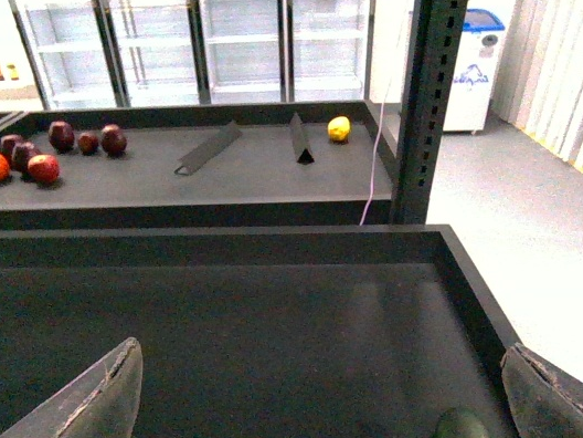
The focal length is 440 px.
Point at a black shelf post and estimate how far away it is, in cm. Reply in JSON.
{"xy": [438, 7], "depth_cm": 61.6}
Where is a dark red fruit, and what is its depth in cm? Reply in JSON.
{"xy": [61, 136], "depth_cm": 133.4}
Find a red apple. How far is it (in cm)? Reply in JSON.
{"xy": [44, 167], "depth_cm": 112.8}
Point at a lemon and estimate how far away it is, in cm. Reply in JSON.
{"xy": [338, 126], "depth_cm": 134.5}
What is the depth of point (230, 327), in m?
0.685
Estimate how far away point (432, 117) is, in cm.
70.6
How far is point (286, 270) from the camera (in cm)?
81.3
